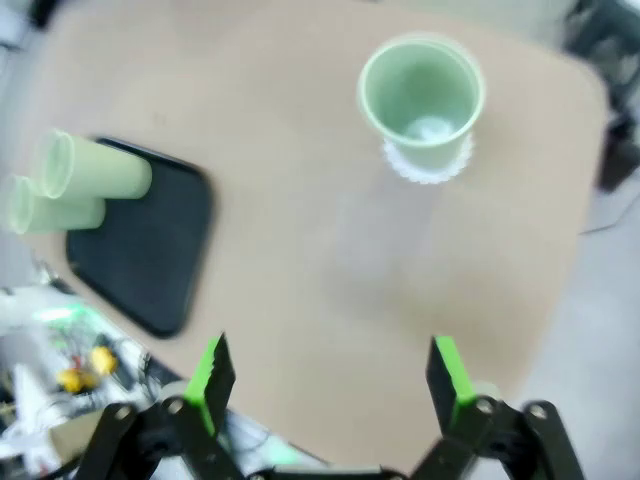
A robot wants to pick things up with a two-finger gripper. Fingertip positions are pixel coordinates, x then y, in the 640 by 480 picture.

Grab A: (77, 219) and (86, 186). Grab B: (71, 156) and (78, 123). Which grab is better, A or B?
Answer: B

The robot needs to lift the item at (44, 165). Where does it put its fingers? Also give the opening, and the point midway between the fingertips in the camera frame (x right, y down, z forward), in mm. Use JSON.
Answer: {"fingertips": [[76, 204], [91, 136]], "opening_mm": 90, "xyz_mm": [-306, -105, 386]}

